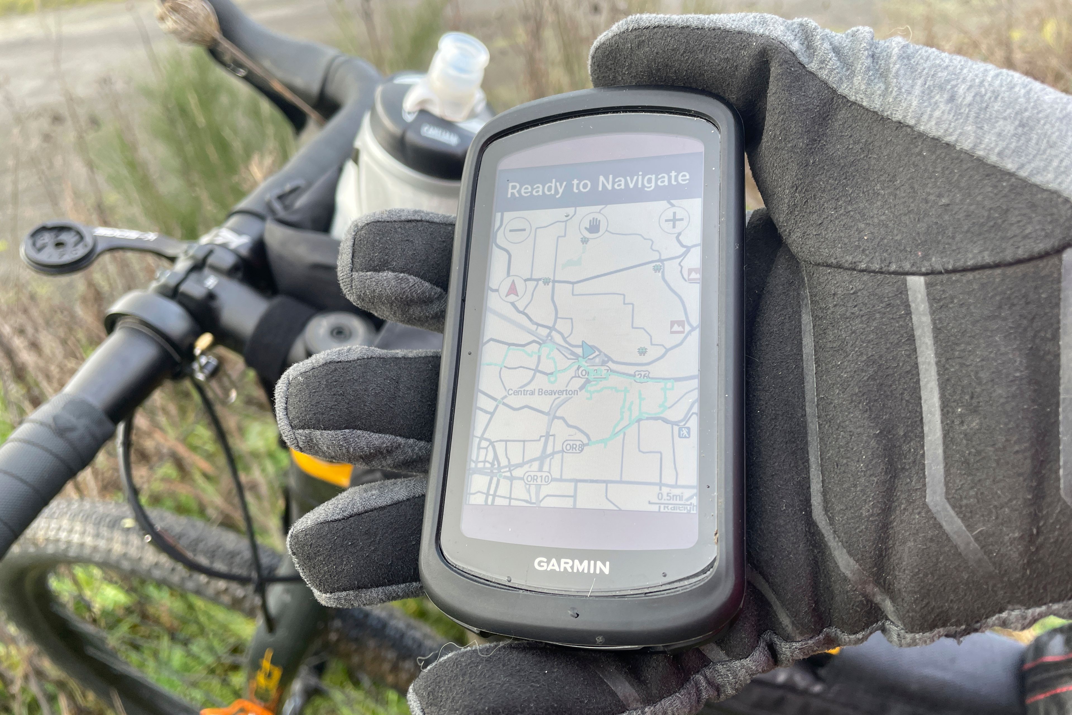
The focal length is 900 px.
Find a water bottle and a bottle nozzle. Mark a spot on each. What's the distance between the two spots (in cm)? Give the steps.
Water bottle: pixel (417, 137), depth: about 40.5 cm
Bottle nozzle: pixel (451, 79), depth: about 40.8 cm
Offset in the image plane: about 3.1 cm
Depth offset = 40.8 - 40.5 = 0.3 cm
Total distance = sqrt(offset in the image plane^2 + depth offset^2) = sqrt(3.1^2 + 0.3^2) = 3.1 cm
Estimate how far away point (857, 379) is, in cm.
34.7
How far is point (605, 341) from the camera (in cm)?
38.8
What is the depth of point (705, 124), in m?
0.393
